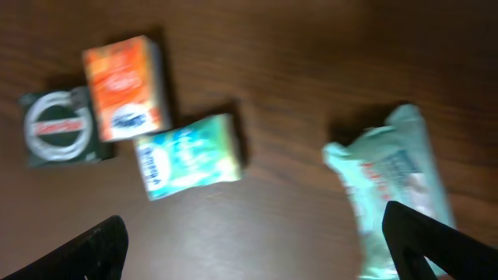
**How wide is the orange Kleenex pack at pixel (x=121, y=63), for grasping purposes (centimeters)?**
Roughly 6 centimeters.

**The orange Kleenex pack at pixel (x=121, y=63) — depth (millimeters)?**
The camera is 191 millimeters from the orange Kleenex pack at pixel (x=121, y=63).

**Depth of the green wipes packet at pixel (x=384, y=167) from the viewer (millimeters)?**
The green wipes packet at pixel (x=384, y=167) sits about 166 millimeters away.

